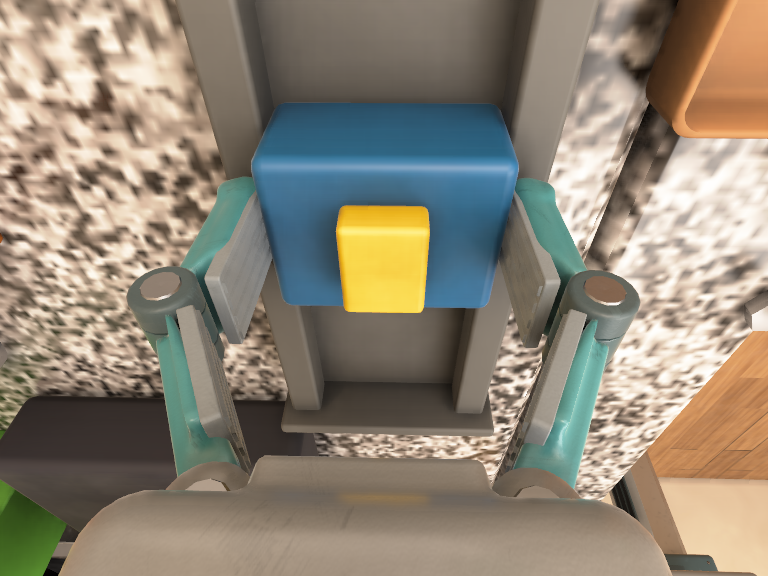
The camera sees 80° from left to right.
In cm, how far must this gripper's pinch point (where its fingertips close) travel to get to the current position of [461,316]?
8.9

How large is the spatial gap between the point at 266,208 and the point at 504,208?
2.54 inches

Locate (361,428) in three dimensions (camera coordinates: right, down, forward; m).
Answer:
(-0.012, 0.072, 0.234)

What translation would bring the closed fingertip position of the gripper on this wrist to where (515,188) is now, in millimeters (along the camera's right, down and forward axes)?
(37, -11, -7)

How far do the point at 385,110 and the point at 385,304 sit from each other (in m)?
0.057

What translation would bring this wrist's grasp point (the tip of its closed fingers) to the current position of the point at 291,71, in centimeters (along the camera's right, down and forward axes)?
(-2.8, -4.7, 0.0)

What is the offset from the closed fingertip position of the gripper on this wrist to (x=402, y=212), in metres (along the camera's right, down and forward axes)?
(0.005, -0.002, -0.016)

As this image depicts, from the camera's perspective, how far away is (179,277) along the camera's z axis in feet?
0.332

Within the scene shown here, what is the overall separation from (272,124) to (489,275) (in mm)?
78

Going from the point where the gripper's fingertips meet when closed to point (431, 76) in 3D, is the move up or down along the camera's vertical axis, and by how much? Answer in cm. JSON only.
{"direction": "up", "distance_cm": 4.5}

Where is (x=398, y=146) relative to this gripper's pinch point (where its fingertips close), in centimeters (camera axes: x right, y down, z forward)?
(0.4, -2.0, -1.6)

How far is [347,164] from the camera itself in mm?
116

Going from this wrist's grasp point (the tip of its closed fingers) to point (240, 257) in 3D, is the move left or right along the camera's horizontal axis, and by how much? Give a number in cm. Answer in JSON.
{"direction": "left", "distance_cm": 3.6}

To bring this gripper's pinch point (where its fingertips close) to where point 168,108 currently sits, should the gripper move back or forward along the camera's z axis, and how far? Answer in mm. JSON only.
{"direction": "forward", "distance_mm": 20}

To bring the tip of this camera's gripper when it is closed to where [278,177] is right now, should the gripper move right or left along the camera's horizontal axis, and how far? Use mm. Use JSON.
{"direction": "left", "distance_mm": 27}

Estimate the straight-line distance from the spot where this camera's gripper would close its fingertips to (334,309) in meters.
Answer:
0.083

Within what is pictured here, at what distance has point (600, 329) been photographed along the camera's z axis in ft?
0.313

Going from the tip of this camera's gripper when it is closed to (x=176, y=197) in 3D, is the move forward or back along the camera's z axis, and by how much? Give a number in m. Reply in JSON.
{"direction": "forward", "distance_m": 0.046}

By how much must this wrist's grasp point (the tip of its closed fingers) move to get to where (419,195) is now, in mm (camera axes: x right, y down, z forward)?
(9, -7, -15)

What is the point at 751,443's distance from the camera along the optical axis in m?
2.179
